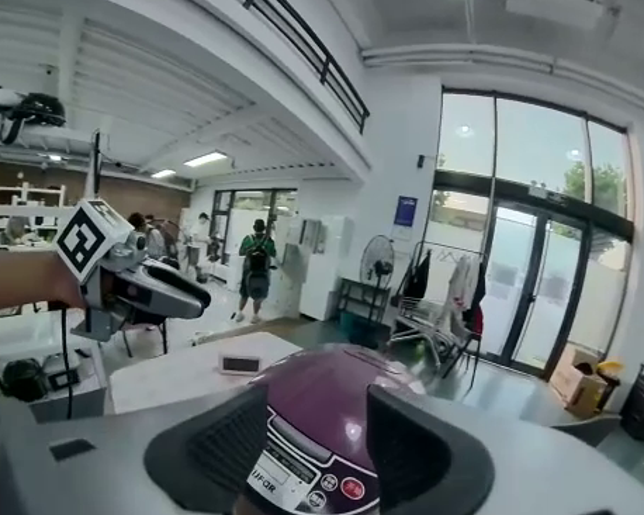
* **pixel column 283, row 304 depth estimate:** 369 centimetres
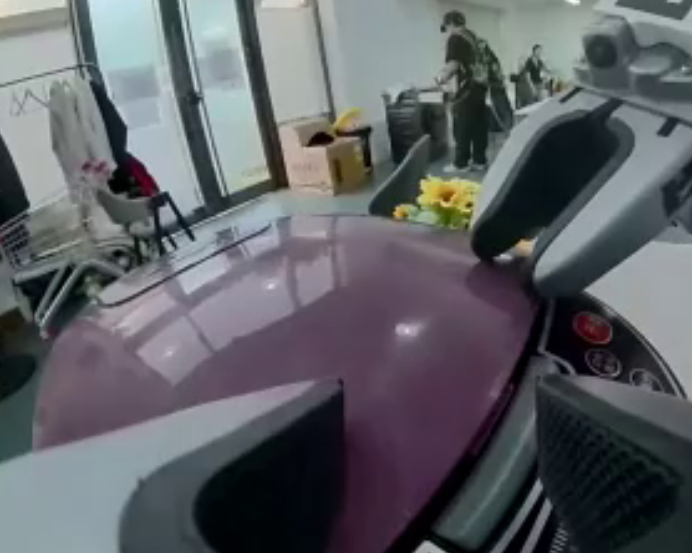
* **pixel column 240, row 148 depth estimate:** 372 centimetres
